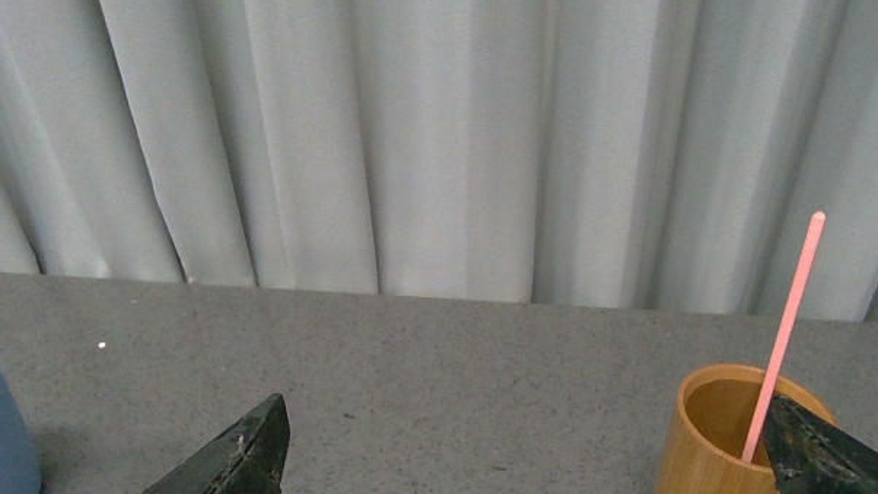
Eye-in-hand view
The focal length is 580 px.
In the pointing direction, the distance still to close between the jaws and the pink chopstick at x=786, y=332 is 189 millimetres.
Straight-line range from the fingertips to the bamboo holder at x=729, y=493: 242 millimetres.
To center on the pink chopstick at x=786, y=332, the arm must translate right.
